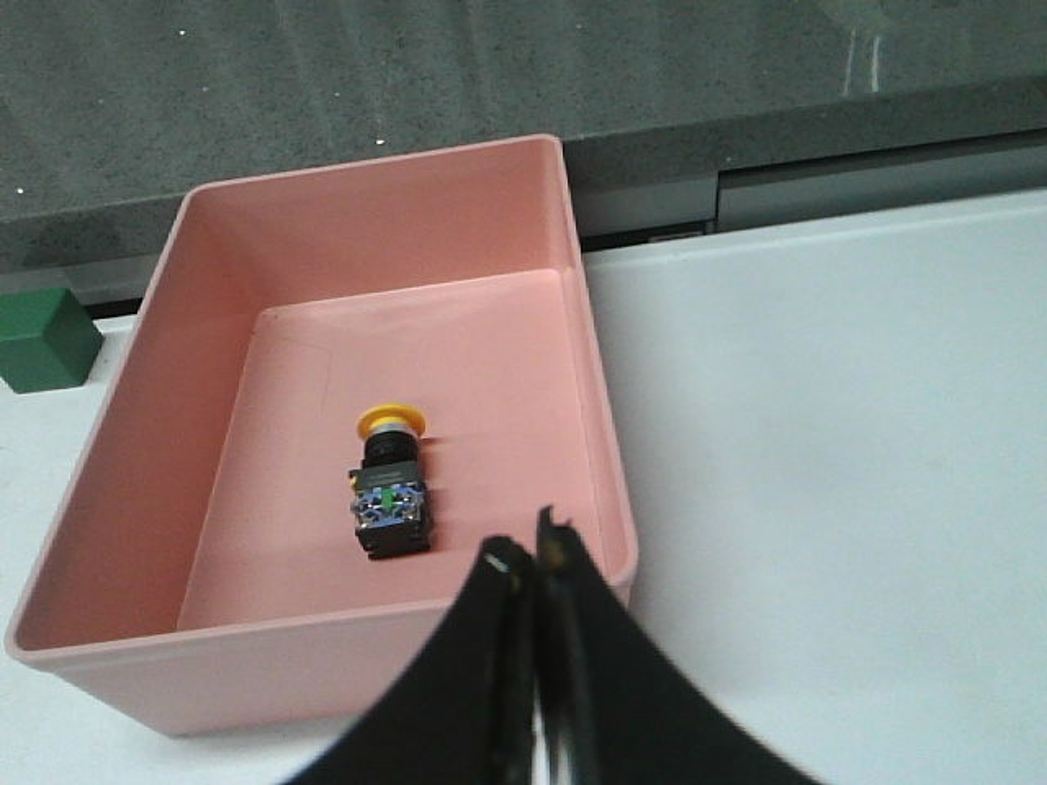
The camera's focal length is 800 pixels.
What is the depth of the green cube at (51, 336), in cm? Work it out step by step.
Real size ~ 6.7 cm
Opposite edges: (51, 288), (51, 388)
Size in pixels = 388 - 288 = 100 px
Distance from the camera = focal length * real size / size in pixels = 800 * 6.7 / 100 = 53.6 cm
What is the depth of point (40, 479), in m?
0.496
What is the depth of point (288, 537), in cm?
43.8
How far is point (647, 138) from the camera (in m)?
0.515
